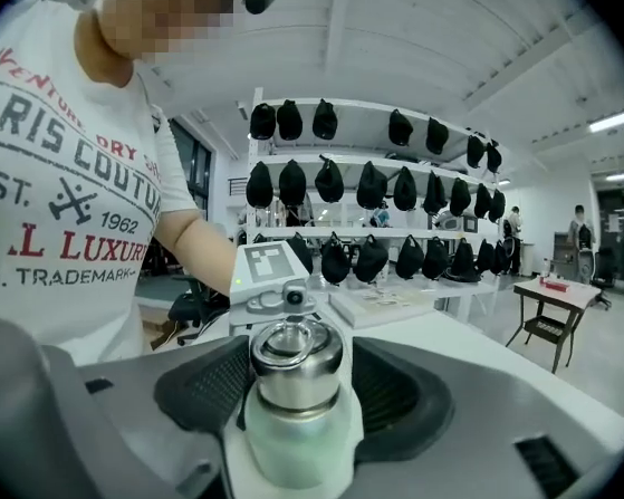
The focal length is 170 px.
Prompt: Tell me the distance between the camera and the point at (x=409, y=164). [cm] Reply in plain English.
Response: About 91.4 centimeters from the camera.

Prompt: For this photo, is the point at (x=248, y=183) or the point at (x=411, y=291) closer to the camera? Reply in plain English.
Response: The point at (x=411, y=291) is nearer the lens.

Prompt: distance from camera to the point at (x=371, y=236) in cm? Reply in plain English.
Response: About 91.8 centimeters from the camera.

Prompt: How far back from the lens is the point at (x=339, y=320) in cm? Reply in plain English.
Response: Maybe 38.9 centimeters.

